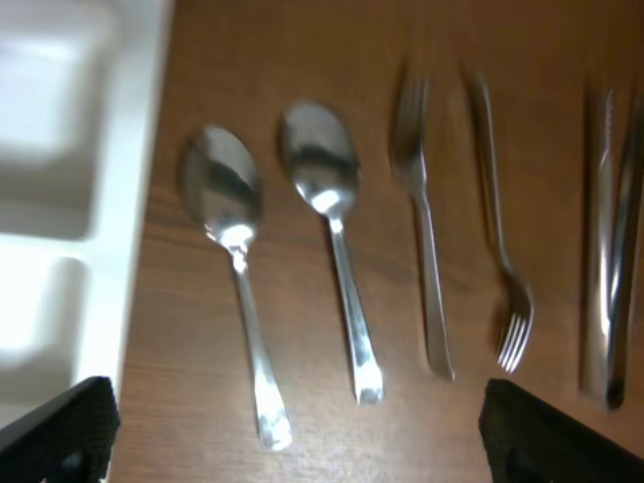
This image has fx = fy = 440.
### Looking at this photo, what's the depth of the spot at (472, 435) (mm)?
305

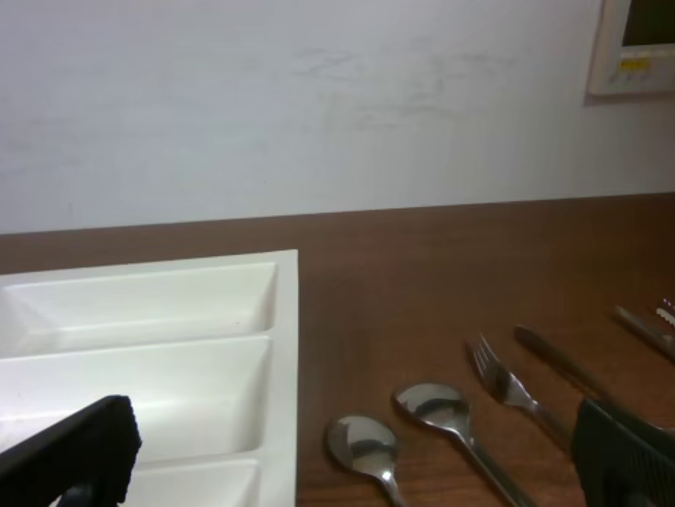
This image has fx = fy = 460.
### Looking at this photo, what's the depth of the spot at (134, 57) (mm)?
524

